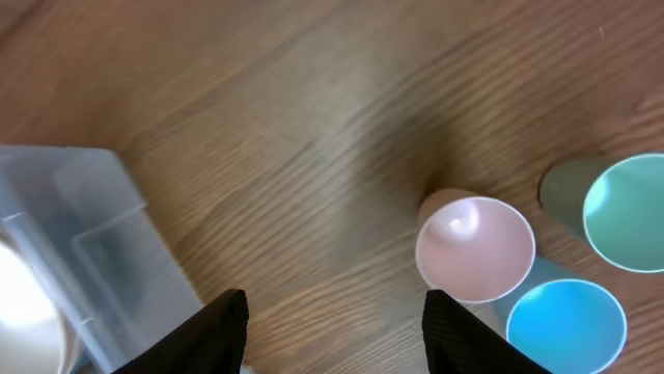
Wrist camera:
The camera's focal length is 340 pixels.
What's the spatial distance between the surface at (258, 329) and the pink cup at (476, 249)? Measure in mm.
Answer:
232 millimeters
Estimate the distance between the camera and the green cup. Measure in mm.
Answer:
262 millimeters
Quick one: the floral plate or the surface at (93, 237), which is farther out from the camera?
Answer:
not in the image
Next, the distance between the surface at (73, 124) and the surface at (584, 145). Measure in mm.
Answer:
480 millimeters
